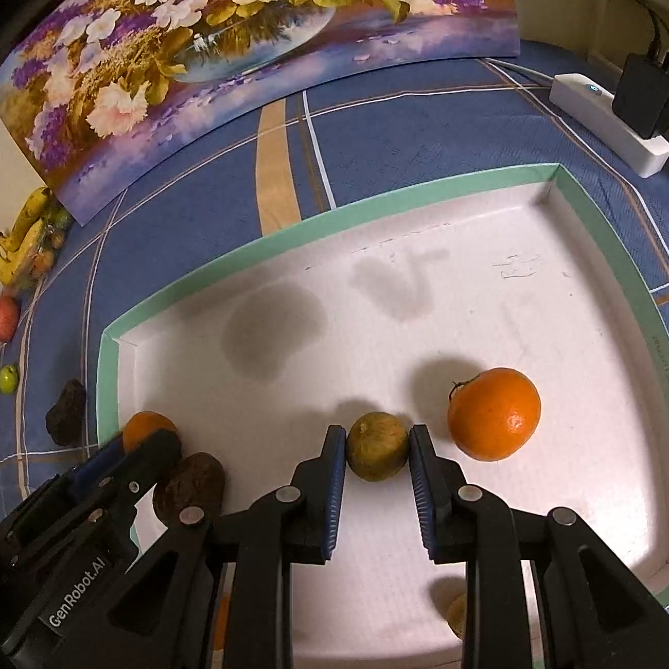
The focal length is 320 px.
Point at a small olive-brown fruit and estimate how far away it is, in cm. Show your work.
Pixel: (377, 445)
Edge pixels: (377, 411), (377, 481)
Size in pixels = 481 − 411 = 70 px
Real size ≈ 2.6 cm
Depth = focal length × real size ÷ size in pixels = 320 × 2.6 ÷ 70 = 11.9 cm
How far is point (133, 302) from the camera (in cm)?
18.3
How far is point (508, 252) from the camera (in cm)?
14.5
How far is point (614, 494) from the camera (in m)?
0.104
